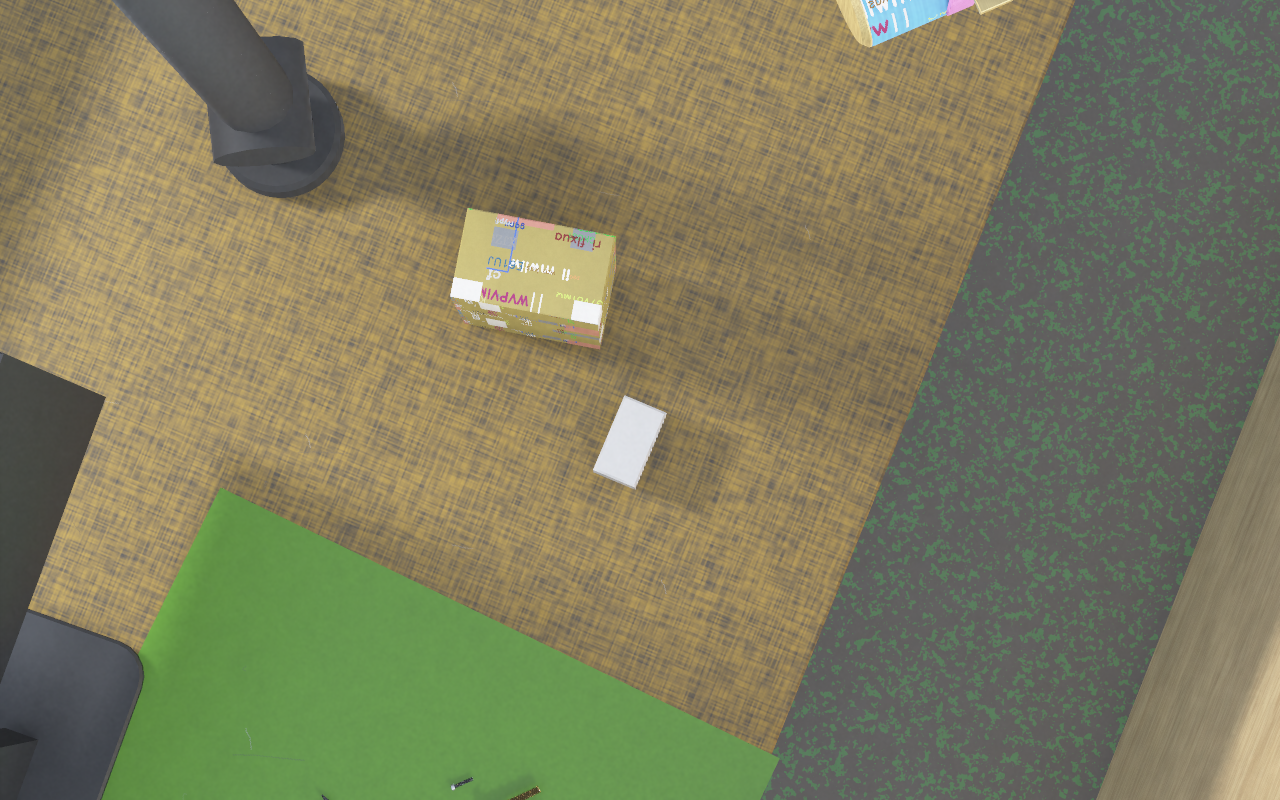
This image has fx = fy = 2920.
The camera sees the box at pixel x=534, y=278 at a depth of one hundred ninety centimetres.
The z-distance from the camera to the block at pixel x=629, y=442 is two hundred three centimetres.
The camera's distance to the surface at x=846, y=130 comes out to two hundred eight centimetres.
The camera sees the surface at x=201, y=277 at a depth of two hundred seven centimetres.
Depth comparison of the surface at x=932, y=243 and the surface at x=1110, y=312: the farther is the surface at x=1110, y=312.
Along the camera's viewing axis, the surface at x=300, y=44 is one hundred ninety-four centimetres out.
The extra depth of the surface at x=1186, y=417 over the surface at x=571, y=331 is seventy-nine centimetres.
